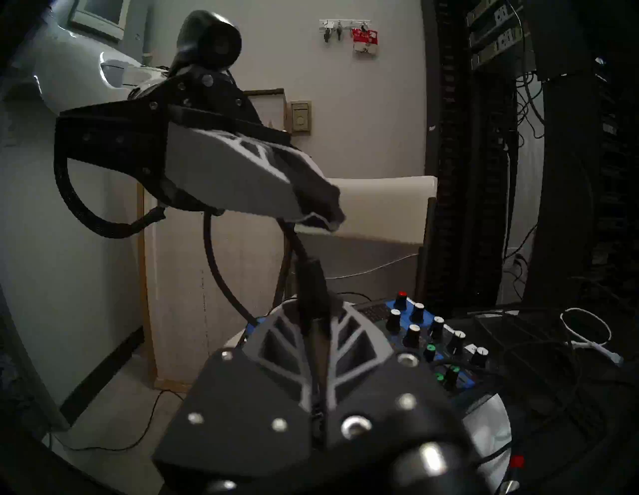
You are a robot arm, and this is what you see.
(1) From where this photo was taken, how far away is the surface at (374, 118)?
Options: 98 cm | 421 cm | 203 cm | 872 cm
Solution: 98 cm
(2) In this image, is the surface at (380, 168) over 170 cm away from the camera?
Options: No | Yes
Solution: No
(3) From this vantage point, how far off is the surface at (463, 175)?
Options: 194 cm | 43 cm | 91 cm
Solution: 91 cm
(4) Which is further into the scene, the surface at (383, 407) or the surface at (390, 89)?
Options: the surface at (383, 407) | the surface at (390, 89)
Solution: the surface at (390, 89)
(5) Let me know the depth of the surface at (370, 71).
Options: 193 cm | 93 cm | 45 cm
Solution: 93 cm
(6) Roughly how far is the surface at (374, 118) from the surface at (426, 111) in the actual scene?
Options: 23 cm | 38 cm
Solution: 23 cm
